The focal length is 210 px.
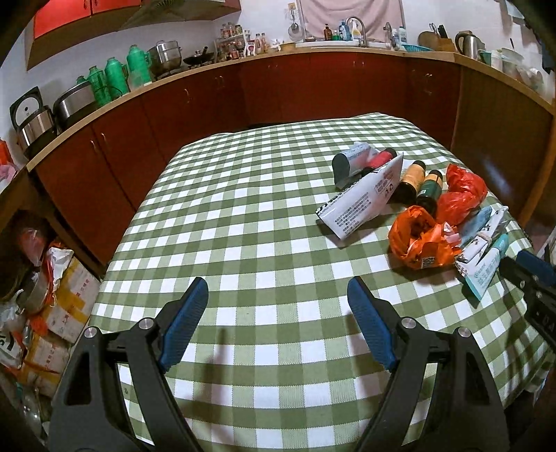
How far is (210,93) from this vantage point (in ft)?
4.354

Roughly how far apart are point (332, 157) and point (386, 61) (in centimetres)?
162.7

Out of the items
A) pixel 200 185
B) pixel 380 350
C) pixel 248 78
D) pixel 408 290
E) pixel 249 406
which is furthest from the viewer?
pixel 248 78

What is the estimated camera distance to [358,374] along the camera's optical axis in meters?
0.095

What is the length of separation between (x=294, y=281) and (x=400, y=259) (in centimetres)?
8.4

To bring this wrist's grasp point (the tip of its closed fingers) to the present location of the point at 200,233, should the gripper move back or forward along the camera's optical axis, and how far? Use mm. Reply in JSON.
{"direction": "forward", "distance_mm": 73}

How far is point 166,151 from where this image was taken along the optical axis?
111.9 cm

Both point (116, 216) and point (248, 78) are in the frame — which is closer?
point (116, 216)

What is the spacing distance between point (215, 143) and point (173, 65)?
147.9 centimetres

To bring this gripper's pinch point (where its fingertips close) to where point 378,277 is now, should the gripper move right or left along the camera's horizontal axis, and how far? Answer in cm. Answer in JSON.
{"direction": "right", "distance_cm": 7.2}

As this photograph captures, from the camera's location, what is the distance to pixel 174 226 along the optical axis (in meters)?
0.219

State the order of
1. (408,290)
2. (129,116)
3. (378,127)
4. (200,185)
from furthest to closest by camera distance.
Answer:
(129,116) > (378,127) > (200,185) > (408,290)

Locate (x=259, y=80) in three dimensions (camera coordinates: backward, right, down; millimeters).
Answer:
(-1597, -173, -1285)

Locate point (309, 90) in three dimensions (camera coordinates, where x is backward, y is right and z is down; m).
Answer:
(-1.553, 0.258, -1.133)

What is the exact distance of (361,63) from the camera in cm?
122.4

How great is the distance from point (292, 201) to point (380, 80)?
172.2 cm

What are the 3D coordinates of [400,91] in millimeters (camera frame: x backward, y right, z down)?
(-1272, 970, -1063)

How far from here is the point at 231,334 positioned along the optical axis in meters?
0.128

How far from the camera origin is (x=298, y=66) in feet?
4.629

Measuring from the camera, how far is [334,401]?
86mm

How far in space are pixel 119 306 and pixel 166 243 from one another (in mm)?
84

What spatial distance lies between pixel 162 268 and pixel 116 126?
106.0 centimetres

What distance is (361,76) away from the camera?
130.5 cm

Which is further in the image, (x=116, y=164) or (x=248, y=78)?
(x=248, y=78)

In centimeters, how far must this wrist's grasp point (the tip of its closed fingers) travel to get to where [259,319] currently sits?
3.1

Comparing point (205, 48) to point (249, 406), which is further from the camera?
point (205, 48)

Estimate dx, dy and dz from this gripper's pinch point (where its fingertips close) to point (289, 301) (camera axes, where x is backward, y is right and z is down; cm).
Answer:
(-1.0, 0.7, 1.7)
